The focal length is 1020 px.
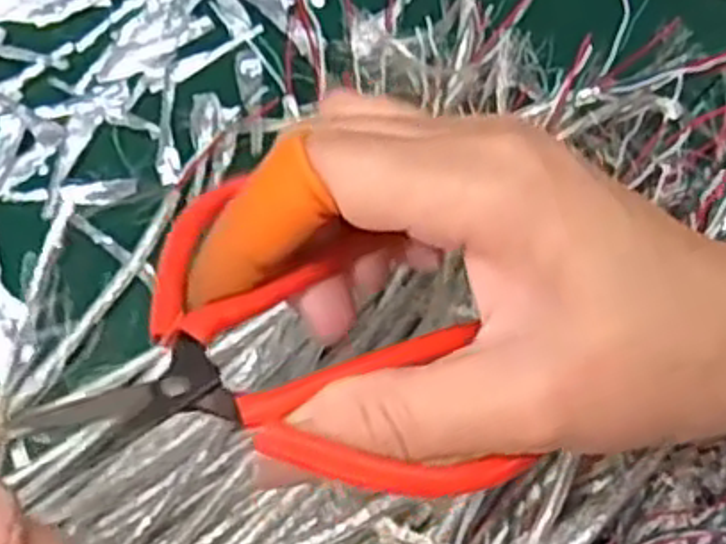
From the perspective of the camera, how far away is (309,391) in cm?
20.4

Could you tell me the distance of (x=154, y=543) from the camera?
0.286m

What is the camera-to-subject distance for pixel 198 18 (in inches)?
15.25

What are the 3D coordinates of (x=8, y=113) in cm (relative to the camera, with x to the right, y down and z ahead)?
(-12.5, -5.8, 37.9)

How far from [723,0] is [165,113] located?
212 millimetres

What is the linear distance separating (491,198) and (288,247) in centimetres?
4.4

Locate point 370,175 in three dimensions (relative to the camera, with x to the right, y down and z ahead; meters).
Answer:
(0.002, -0.020, 0.205)

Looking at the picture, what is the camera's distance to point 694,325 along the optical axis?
203mm

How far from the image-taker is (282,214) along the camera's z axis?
21.1cm

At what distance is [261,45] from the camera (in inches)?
14.87

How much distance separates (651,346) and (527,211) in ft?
0.121

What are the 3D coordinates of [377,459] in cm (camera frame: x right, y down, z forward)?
(0.4, 3.6, 20.0)

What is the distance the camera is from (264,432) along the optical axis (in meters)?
0.197

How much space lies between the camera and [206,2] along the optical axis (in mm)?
391

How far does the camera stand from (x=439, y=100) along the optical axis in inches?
12.37
